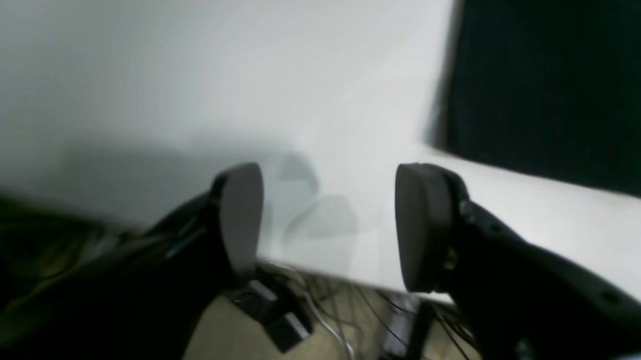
Please tell me the depth of the spot at (611, 167) as seen from the camera.
A. 0.609 m
B. 0.326 m
C. 0.175 m
Answer: C. 0.175 m
Which is farther away in this picture, the spot at (308, 236) or the spot at (625, 248)?
A. the spot at (625, 248)
B. the spot at (308, 236)
Answer: A. the spot at (625, 248)
In this picture, how far from the camera is the spot at (545, 32)?
A. 0.055 m
B. 0.098 m
C. 0.176 m
Answer: C. 0.176 m
whether the spot at (621, 246) is farther from the viewer than the spot at (323, 345)
A. No
B. Yes
Answer: A. No
How far away from the viewer does the spot at (528, 66) sit?
A. 0.375 m
B. 0.174 m
Answer: B. 0.174 m
